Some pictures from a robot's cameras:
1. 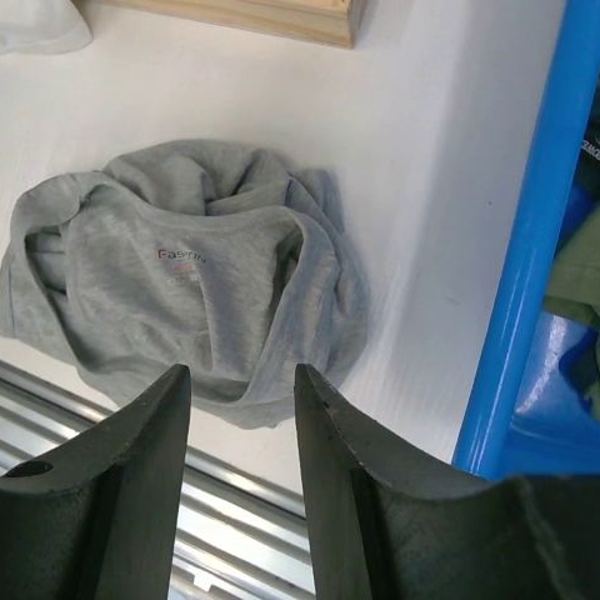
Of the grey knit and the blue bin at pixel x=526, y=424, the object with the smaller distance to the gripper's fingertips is the grey knit.
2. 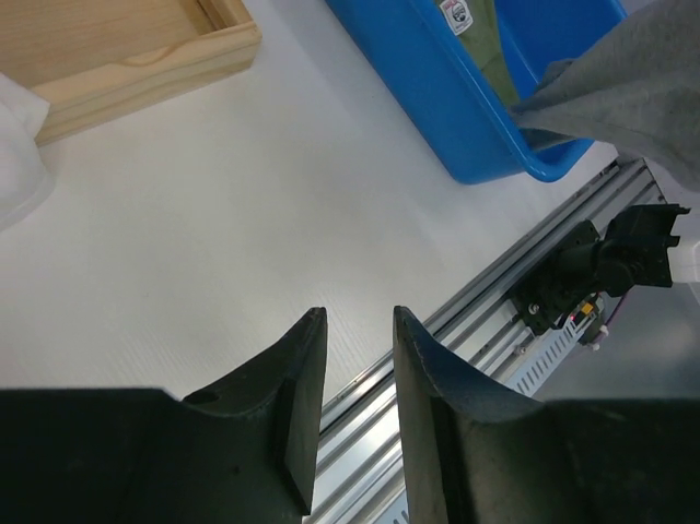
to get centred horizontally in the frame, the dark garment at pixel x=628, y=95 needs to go left.
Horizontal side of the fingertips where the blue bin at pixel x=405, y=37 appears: right
